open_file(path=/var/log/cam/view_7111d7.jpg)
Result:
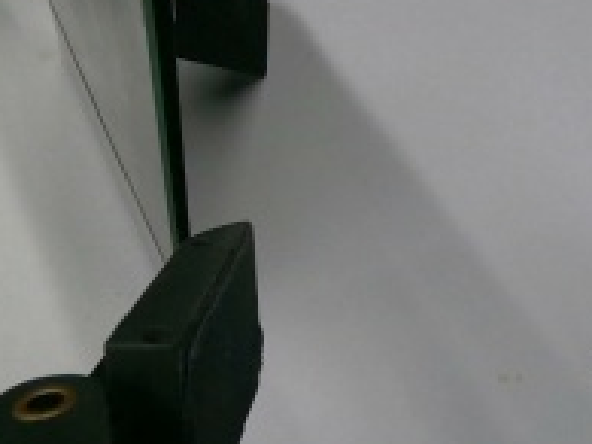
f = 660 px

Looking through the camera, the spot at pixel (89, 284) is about 251mm away.
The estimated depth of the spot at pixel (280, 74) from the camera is 290mm.
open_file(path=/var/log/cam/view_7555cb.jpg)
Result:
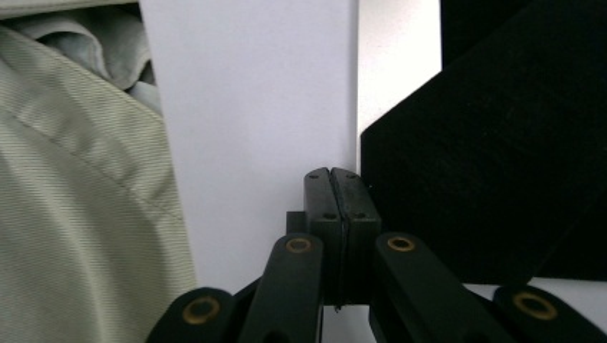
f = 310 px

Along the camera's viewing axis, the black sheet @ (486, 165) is 119mm out.
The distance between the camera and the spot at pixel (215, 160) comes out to 118mm.
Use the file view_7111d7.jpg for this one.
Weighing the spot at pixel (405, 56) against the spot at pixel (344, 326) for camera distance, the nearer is the spot at pixel (344, 326).
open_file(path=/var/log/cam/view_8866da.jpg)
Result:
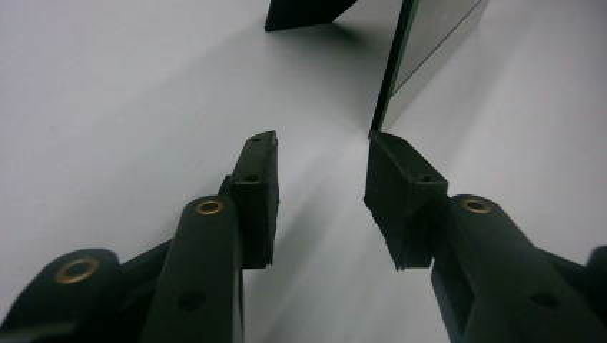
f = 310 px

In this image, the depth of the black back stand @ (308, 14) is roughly 194mm.
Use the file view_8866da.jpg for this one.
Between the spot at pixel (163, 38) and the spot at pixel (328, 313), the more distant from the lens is the spot at pixel (163, 38).
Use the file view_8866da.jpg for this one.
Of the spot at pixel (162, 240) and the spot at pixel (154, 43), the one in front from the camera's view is the spot at pixel (162, 240).
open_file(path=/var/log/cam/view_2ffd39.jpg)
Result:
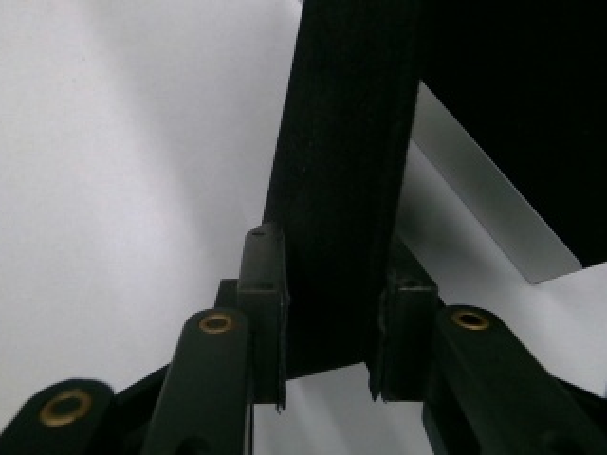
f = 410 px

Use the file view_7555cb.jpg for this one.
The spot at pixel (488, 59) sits 117mm from the camera.
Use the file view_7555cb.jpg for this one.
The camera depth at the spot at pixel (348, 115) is 115mm.
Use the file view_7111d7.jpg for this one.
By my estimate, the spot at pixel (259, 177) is 264mm from the camera.
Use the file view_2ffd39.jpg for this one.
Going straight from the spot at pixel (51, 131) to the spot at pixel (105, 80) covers 29mm.
